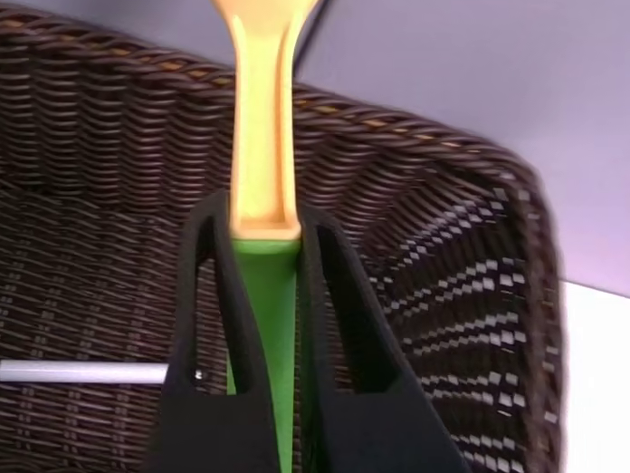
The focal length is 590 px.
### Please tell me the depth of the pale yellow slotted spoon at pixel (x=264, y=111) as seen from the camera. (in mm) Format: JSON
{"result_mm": 128}

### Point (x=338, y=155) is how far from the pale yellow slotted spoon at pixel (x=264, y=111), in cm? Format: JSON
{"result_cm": 12.9}

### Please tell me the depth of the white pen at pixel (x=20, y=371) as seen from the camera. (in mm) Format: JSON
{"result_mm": 249}

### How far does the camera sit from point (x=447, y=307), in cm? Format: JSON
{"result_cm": 27.6}

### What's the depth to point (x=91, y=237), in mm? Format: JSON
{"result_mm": 280}

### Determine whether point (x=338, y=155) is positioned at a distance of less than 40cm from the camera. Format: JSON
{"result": true}

